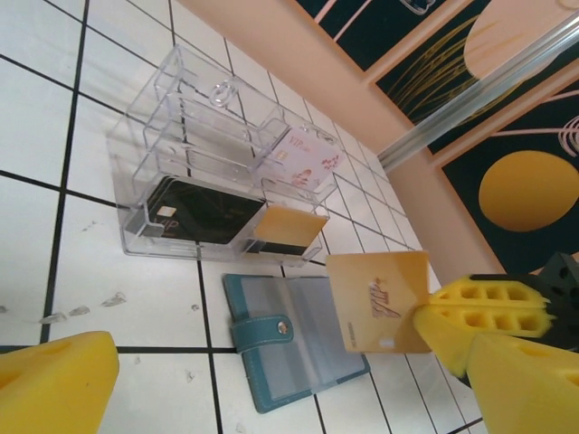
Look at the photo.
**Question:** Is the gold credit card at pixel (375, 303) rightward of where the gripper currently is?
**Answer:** yes

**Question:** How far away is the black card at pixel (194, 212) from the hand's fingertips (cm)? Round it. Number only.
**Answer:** 18

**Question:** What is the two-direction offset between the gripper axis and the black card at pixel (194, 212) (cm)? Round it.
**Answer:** 7 to the left; 4 down

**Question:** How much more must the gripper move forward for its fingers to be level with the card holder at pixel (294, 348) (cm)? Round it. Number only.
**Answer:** 14

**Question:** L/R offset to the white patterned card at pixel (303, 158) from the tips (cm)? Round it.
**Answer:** 1 to the right

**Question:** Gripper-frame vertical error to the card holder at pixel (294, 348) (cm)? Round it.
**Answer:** 15 down

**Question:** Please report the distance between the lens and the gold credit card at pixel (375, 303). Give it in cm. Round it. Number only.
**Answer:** 21

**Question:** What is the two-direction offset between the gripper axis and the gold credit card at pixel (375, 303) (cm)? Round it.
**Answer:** 5 to the right; 7 down

